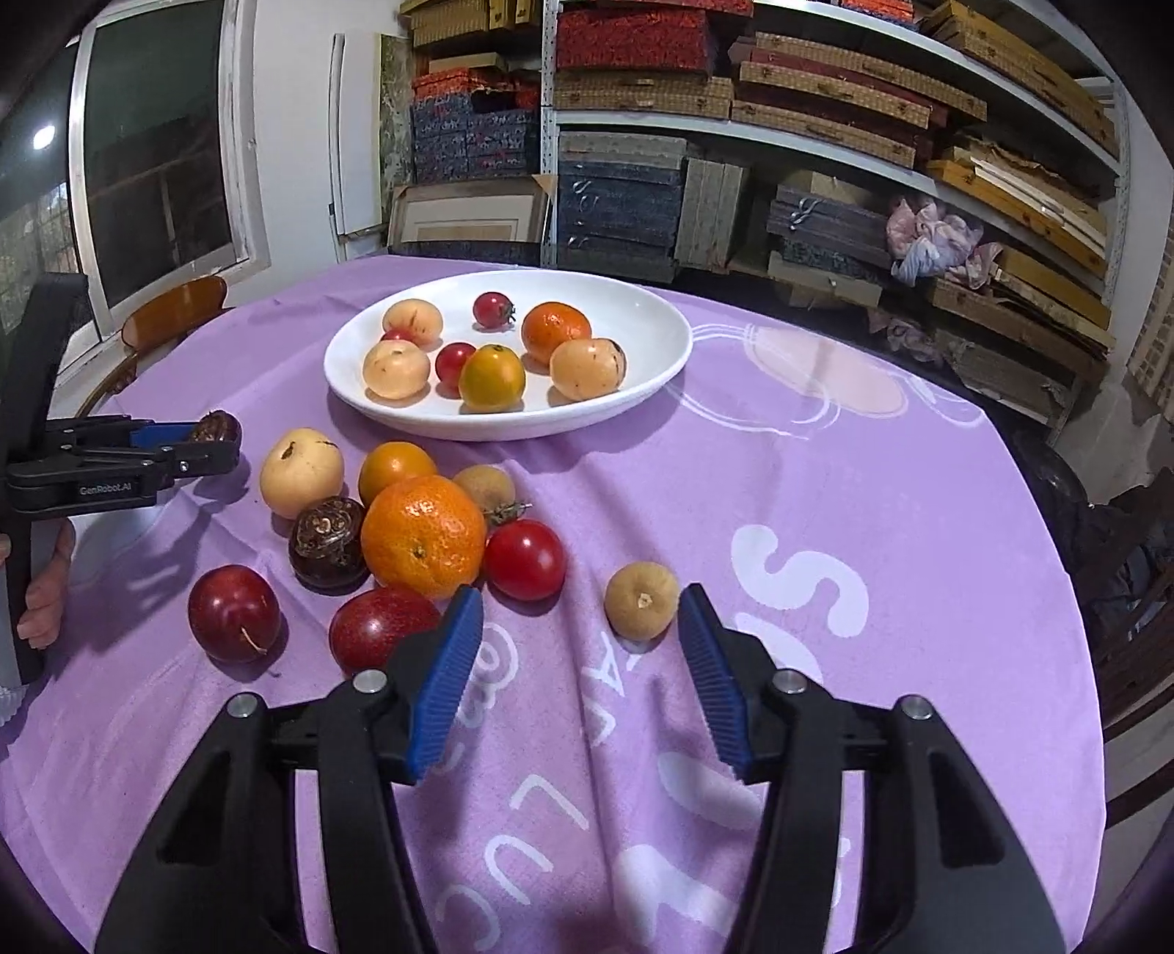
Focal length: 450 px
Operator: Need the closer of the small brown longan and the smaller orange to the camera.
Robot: small brown longan
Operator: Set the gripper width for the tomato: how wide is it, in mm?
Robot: 31
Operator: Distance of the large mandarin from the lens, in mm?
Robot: 148
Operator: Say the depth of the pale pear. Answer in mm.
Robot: 179
